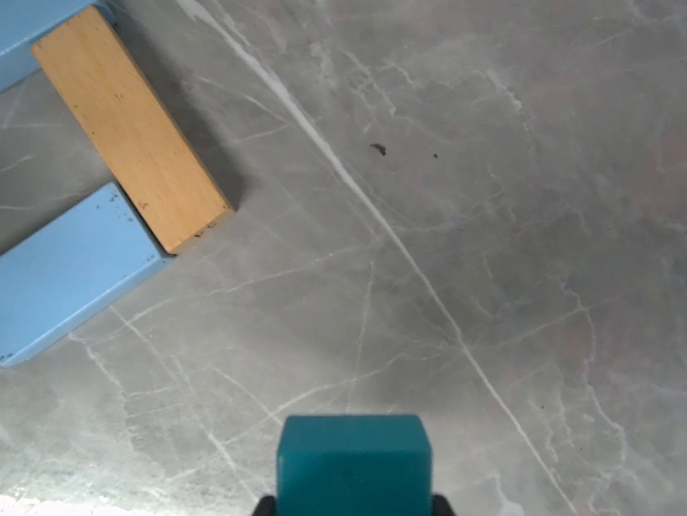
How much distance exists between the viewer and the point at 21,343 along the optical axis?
0.14 m

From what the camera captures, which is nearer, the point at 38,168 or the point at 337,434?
the point at 337,434

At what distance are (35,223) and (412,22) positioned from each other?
0.15 meters

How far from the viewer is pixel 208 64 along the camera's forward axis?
16.0 cm

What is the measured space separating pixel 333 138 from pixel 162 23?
0.07m

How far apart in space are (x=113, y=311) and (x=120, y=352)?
0.047ft

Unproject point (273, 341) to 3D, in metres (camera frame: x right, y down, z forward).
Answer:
(-0.026, 0.029, 0.159)

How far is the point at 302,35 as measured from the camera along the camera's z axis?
164 millimetres

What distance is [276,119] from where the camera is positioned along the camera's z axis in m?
0.16

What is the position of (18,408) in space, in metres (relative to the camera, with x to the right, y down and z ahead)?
(-0.116, 0.050, 0.149)

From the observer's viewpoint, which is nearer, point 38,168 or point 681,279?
point 38,168

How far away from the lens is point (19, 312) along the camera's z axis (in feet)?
0.44

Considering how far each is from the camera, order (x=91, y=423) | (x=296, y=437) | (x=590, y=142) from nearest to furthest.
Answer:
1. (x=296, y=437)
2. (x=91, y=423)
3. (x=590, y=142)

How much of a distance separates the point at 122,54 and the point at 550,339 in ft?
0.59

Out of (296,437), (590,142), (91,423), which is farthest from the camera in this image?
(590,142)

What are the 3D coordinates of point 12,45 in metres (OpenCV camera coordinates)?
(-0.107, -0.064, 0.138)

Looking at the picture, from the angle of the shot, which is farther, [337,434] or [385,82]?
[385,82]

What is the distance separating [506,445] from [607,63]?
143 mm

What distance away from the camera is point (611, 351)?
0.570ft

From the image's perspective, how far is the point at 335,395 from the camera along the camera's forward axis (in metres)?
0.16

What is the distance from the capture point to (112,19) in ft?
0.50

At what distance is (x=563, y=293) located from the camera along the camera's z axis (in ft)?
0.56

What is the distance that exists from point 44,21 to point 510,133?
0.544ft
